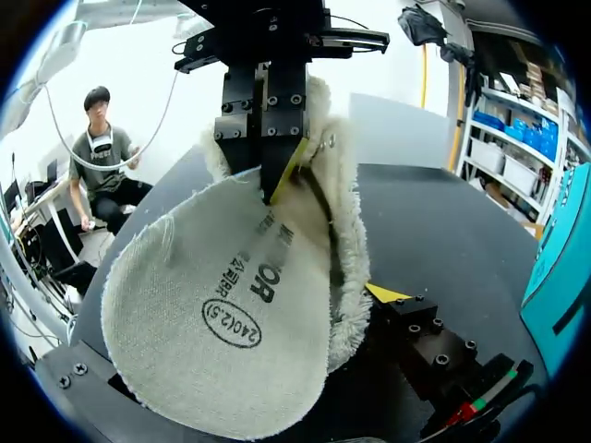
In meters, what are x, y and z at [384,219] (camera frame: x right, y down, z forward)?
(0.097, 0.000, 0.201)

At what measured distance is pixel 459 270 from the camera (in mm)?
131

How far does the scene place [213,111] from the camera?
1211 millimetres

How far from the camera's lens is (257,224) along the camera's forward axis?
83 millimetres

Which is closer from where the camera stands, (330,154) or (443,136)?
(330,154)

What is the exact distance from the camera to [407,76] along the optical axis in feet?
4.011

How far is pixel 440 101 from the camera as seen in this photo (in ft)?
4.354

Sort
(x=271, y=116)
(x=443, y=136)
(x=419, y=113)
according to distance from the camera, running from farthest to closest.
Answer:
(x=443, y=136) > (x=419, y=113) > (x=271, y=116)

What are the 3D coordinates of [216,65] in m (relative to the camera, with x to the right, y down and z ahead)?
(-0.588, -1.121, 1.015)

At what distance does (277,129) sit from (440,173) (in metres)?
0.455

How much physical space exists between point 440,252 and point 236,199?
0.616ft

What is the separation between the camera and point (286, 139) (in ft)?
0.302

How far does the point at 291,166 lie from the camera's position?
9.7 centimetres

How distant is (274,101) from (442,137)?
1.553 feet

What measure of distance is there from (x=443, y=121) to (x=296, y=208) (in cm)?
47.1

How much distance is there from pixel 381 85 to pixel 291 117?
1.789 m

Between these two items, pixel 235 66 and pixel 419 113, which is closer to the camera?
pixel 235 66

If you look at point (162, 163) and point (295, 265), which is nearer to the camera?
point (295, 265)

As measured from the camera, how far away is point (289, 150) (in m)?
0.094

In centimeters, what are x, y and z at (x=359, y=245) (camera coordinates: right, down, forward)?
(3.0, 1.3, 8.9)

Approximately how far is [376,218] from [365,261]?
0.130 metres

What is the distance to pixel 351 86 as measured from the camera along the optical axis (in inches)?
50.47

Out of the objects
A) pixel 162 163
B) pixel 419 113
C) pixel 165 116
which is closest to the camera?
pixel 419 113
